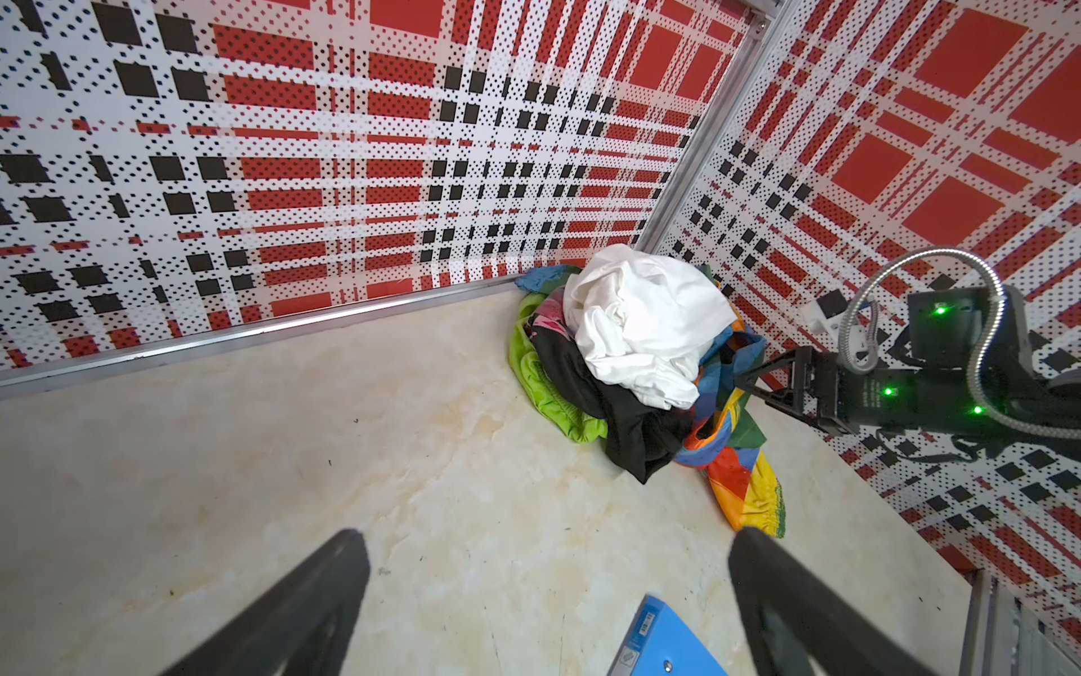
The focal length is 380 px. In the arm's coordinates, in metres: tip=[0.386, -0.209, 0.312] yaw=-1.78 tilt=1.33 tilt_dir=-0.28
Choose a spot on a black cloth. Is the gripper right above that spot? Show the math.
Black cloth: pixel (647, 432)
Going straight down, the gripper lands: below the picture
Offset right in the picture: about 0.192 m
Offset up in the picture: about 0.225 m
Picture right, in the arm's axes = (cos(yaw), sin(yaw)) = (cos(-1.78), sin(-1.78)) = (-0.208, -0.978)
Picture up, in the arm's axes = (-sin(yaw), cos(yaw)) = (0.978, -0.208)
Move = offset right * picture right + offset up * picture up = 0.192 * (-0.208, -0.978) + 0.225 * (0.978, -0.208) = (0.180, -0.235) m
New position = tip + move = (0.386, -0.209) + (0.180, -0.235) = (0.566, -0.444) m
Distance to move = sqrt(0.180^2 + (-0.235)^2) = 0.296 m
Lined up (within 0.02 m)? 0.296 >= 0.02, so no
